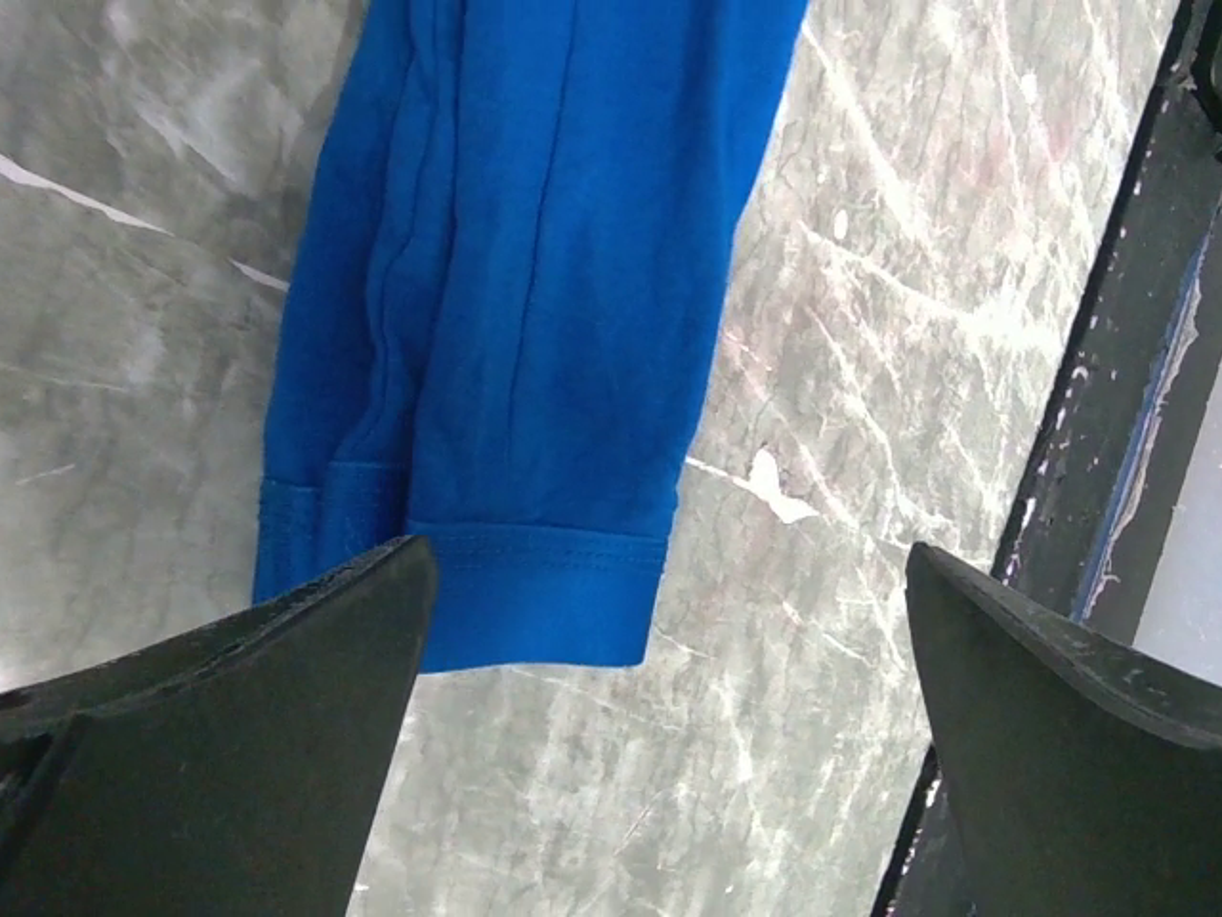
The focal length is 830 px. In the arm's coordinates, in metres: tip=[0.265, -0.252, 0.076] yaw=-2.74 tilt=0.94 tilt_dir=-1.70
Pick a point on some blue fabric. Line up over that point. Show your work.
Blue fabric: pixel (543, 153)
Spot straight below the gripper: (573, 524)
Gap right in the picture ≈ -0.005 m
Gap up in the picture ≈ 0.078 m
Picture right, in the arm's axes = (cos(yaw), sin(yaw)) = (cos(-2.74), sin(-2.74)) = (-0.920, -0.391)
Picture up, in the arm's axes = (-sin(yaw), cos(yaw)) = (0.391, -0.920)
Move = gap right × picture right + gap up × picture up = -0.005 × (-0.920, -0.391) + 0.078 × (0.391, -0.920) = (0.035, -0.070) m
Target = tip + move = (0.265, -0.252) + (0.035, -0.070) = (0.300, -0.322) m
Length of the move = √(0.035² + (-0.070)²) = 0.078 m
Lined up already (within 0.02 m)? 0.078 ≥ 0.02, so no
